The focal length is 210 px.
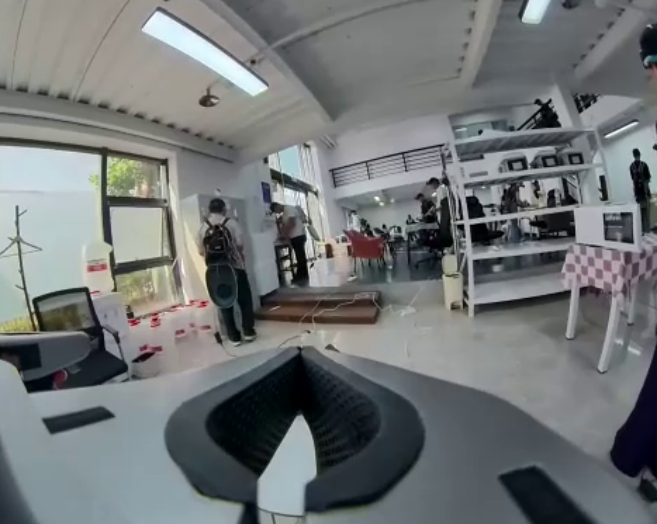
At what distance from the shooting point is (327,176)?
540.4 centimetres

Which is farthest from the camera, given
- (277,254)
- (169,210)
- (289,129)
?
(277,254)

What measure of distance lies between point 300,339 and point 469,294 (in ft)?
6.19

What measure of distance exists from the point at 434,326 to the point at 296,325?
5.211ft

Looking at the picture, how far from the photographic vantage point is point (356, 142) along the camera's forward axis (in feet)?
16.52

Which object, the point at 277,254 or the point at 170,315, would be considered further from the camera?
the point at 277,254

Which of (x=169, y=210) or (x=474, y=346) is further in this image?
(x=169, y=210)

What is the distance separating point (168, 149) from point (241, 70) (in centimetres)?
181.4

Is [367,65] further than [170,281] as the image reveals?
No

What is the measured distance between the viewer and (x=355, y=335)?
2.19 m

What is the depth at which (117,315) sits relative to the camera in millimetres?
1394

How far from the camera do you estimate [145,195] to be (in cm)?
221.7

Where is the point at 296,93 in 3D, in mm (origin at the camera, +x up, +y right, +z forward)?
(2119, -360, 2198)

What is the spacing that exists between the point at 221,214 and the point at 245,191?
1.89 metres

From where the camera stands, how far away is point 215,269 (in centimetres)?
203.0

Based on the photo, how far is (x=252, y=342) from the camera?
225.7 cm

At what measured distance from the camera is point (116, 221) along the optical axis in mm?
1847

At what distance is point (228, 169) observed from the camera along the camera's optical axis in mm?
3345

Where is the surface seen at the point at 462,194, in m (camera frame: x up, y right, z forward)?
(0.673, 1.388, 1.975)

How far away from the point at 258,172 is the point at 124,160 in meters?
2.63

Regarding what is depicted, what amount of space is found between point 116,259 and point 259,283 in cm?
204.1

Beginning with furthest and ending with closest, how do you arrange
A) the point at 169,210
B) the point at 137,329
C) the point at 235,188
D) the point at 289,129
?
the point at 235,188 > the point at 289,129 > the point at 169,210 > the point at 137,329

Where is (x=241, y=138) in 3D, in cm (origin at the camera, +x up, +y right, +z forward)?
(207.4, -142.4, 302.9)
